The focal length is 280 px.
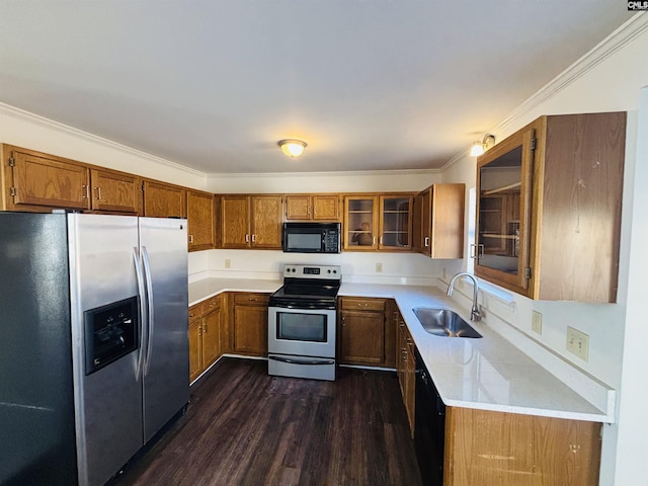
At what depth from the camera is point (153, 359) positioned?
2080 millimetres

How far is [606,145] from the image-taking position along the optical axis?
3.54 ft

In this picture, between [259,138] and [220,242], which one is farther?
[220,242]

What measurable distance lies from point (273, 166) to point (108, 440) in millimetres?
2840

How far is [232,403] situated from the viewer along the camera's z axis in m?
2.65

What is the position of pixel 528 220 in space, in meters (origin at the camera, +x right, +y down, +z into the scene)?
(0.84, -0.09, 1.17)

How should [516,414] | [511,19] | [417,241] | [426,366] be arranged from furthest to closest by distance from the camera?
[417,241], [426,366], [516,414], [511,19]

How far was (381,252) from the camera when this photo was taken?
3.69 metres

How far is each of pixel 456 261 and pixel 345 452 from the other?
2018 millimetres

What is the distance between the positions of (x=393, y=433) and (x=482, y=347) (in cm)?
108

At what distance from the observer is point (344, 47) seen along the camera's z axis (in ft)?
3.85

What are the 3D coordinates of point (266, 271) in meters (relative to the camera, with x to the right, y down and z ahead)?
(-0.81, 0.41, 4.01)

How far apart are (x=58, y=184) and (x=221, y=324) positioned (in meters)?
2.12

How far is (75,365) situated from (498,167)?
8.17 ft

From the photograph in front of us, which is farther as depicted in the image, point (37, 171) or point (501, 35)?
point (37, 171)

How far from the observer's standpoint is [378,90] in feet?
5.03

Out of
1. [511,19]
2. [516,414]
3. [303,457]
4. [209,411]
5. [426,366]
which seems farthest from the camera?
[209,411]

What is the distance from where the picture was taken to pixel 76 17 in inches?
39.9

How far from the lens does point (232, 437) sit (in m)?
2.21

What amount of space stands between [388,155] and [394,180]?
2.78 ft

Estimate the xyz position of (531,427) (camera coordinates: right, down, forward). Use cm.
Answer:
(89, 80, 122)

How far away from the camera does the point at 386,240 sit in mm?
3523

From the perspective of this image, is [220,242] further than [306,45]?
Yes
